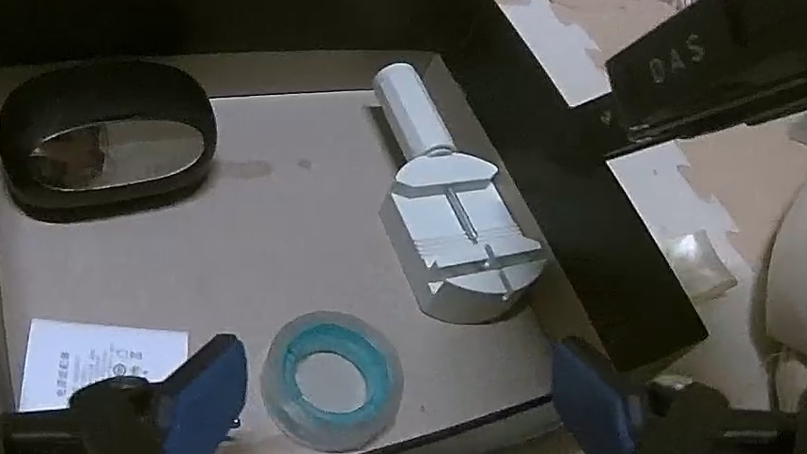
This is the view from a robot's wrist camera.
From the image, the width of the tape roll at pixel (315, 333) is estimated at 4 cm.
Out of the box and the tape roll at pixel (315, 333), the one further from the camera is the box.
